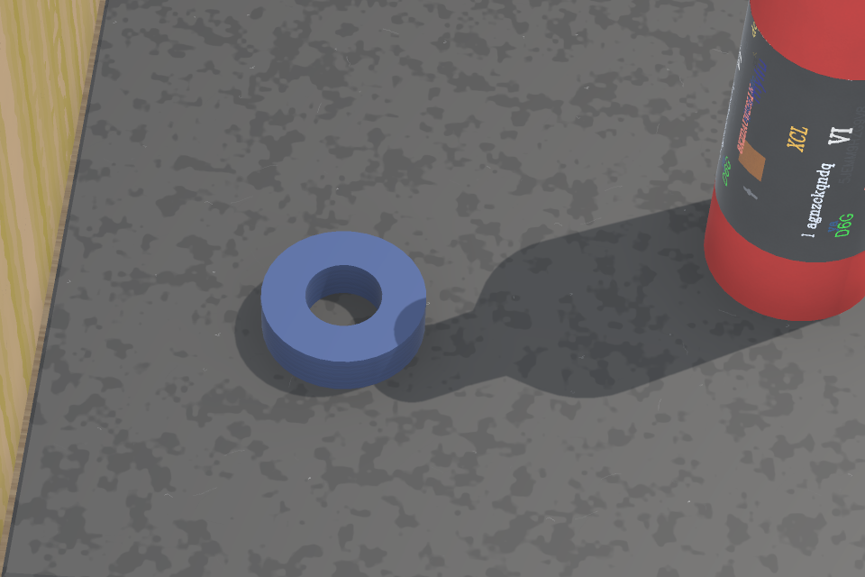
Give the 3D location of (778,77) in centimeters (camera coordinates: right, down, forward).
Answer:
(13.3, -8.1, 97.6)

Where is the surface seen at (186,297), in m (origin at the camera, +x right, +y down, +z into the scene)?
(-0.104, 0.004, 1.074)

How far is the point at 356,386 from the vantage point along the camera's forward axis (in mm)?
1047

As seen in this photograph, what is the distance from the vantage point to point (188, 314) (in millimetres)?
1069

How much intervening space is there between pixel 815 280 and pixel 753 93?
10.1cm

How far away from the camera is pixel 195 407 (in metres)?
1.04

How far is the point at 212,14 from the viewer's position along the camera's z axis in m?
1.18

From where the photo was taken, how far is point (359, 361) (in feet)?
3.39

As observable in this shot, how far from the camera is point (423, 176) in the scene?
1.12 metres

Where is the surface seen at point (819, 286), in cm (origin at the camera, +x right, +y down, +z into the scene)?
(16.1, -0.1, 105.9)

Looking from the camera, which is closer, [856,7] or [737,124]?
[856,7]

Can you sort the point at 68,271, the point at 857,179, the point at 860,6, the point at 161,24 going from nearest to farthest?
the point at 860,6, the point at 857,179, the point at 68,271, the point at 161,24

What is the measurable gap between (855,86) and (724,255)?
0.13 meters

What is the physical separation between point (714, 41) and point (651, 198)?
10.2 cm

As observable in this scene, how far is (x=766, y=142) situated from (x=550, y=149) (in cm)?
15.1

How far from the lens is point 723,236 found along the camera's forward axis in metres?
1.07

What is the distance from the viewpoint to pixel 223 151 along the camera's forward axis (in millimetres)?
1125

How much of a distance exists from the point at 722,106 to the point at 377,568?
0.29 meters

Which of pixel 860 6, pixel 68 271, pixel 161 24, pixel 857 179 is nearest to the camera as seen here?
pixel 860 6

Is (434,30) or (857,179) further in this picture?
(434,30)

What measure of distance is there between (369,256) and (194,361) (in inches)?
3.37

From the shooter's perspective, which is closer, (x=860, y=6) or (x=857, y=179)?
(x=860, y=6)

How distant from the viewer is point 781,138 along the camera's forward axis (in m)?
1.00
